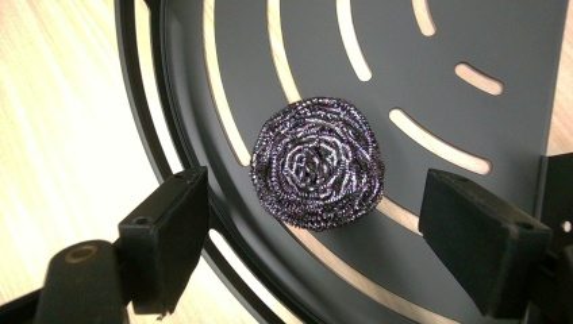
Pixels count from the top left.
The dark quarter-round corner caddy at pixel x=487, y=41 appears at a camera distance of 150 mm.
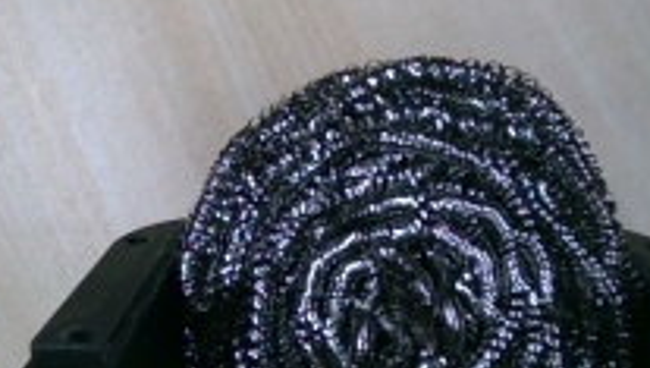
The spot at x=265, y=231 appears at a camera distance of 72 mm.
